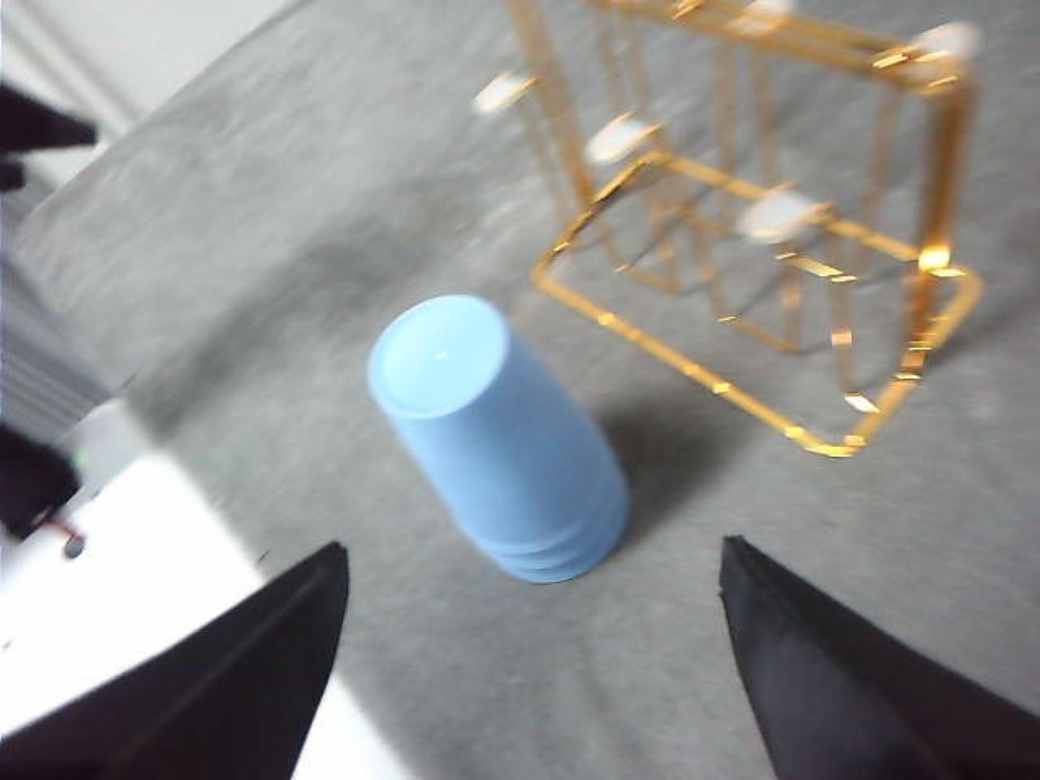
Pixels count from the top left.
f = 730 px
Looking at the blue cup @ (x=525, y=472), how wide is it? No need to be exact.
7 cm.
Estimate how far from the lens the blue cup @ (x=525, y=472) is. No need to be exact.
30 cm.
